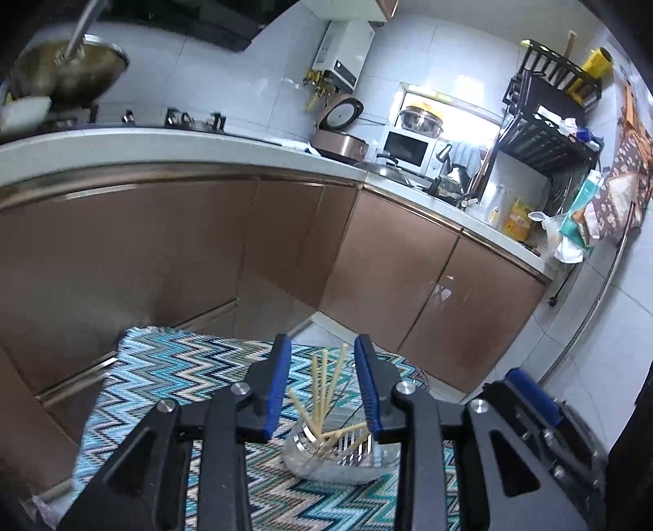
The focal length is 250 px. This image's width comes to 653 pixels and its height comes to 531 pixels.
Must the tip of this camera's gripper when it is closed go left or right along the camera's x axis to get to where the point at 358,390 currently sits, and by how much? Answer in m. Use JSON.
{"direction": "right", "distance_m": 0.064}

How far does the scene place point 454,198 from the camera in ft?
3.892

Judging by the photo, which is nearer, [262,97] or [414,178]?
[262,97]

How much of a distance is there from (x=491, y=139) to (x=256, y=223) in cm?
154.8

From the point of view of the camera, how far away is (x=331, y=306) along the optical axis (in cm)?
124.1

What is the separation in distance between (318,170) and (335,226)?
1.140 ft

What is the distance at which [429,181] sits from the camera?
130.1cm

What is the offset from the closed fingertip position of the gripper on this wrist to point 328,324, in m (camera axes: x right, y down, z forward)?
(0.026, 0.223, 1.145)

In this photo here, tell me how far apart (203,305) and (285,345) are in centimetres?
49.5

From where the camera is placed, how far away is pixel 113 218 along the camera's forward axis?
10.16 inches

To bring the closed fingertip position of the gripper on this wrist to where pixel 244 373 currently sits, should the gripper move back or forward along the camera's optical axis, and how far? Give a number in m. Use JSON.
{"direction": "forward", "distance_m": 0.254}

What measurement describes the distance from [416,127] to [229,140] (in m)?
1.337

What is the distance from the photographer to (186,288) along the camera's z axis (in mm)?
461

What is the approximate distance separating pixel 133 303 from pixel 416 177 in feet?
4.863

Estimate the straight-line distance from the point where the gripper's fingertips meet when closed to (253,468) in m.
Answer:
0.265

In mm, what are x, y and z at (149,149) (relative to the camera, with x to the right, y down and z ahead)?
(-243, -175, 254)

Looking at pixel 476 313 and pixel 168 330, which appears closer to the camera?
pixel 168 330

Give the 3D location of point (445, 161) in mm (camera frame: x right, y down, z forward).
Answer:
(630, -587, 1088)

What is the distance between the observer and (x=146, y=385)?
0.946 ft

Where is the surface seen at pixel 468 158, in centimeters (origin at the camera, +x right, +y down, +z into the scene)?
(74.4, -59.6, 102.9)

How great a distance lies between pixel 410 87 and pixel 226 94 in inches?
46.59

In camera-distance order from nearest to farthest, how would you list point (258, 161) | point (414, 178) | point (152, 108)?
point (258, 161), point (152, 108), point (414, 178)

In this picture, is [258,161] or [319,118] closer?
[258,161]

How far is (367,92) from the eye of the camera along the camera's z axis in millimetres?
1325

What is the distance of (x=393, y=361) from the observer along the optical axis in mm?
517

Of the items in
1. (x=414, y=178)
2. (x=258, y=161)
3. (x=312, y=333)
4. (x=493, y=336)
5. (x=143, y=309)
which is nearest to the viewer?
(x=143, y=309)

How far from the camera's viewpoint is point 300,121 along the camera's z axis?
1267mm
